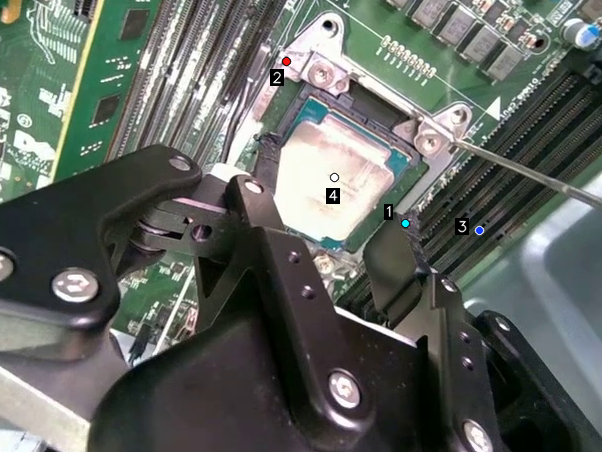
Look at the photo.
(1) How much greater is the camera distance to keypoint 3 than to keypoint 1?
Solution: Approximately 1.0 in.
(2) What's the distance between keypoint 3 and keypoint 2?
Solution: Approximately 4.1 in.
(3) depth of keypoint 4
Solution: Approximately 5.9 in.
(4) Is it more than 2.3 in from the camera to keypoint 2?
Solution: Yes.
